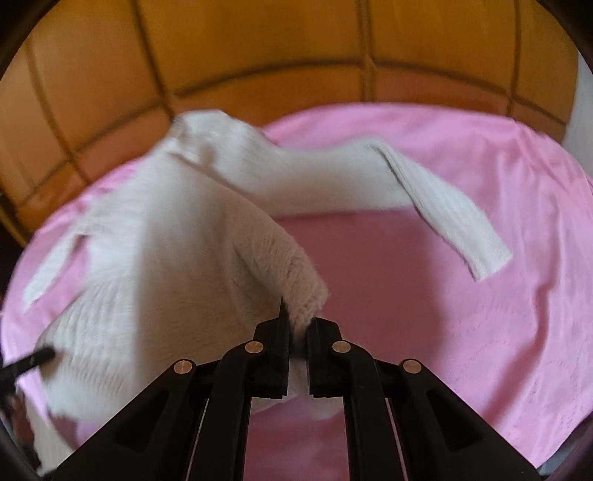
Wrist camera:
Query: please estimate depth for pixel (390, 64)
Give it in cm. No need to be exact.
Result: ~28 cm
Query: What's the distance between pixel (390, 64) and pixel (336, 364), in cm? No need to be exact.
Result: ~44 cm
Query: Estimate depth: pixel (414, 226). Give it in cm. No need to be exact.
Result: ~22 cm
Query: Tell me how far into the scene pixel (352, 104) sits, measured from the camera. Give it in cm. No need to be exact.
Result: ~33 cm
